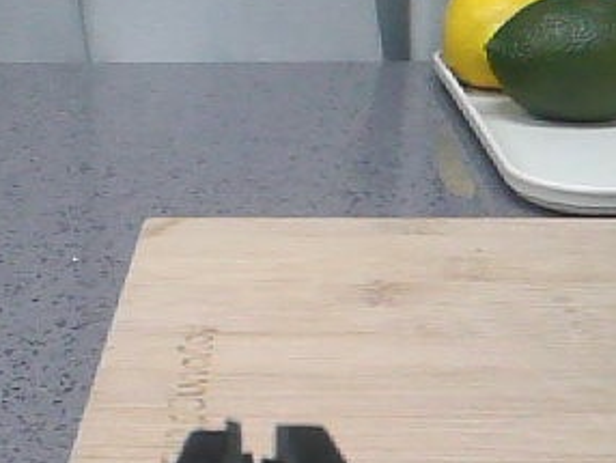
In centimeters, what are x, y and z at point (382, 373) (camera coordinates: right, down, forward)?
(2.0, 3.8, 28.1)

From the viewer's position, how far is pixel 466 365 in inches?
11.29

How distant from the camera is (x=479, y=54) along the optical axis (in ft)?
1.899

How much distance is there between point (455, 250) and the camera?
360 mm

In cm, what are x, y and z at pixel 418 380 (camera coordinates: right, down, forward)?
(2.9, 3.9, 27.9)

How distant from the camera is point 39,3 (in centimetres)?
65.3

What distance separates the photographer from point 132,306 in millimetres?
315

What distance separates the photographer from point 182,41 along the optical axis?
67.3cm

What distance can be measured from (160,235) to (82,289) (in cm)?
3.3

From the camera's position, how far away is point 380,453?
247mm

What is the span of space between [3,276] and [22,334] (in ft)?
0.157

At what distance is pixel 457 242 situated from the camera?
366mm

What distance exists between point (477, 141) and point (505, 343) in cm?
24.1

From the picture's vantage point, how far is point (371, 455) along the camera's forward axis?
0.806 feet

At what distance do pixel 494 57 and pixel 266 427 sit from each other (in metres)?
0.330

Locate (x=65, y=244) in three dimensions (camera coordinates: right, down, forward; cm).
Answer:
(-9.3, 0.5, 39.9)

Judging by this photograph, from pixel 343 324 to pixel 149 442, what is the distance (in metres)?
0.080
